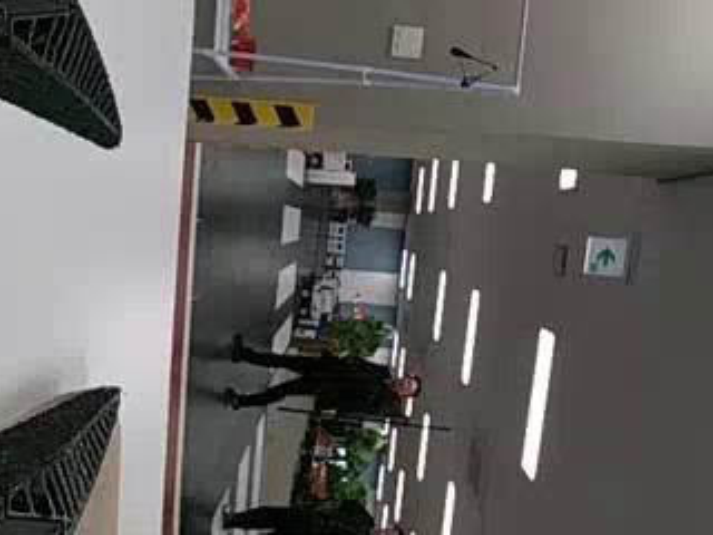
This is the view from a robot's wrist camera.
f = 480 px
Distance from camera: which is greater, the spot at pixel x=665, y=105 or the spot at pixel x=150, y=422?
The spot at pixel x=665, y=105
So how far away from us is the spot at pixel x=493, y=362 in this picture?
5.54 m
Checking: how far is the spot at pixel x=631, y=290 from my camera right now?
3.06 m
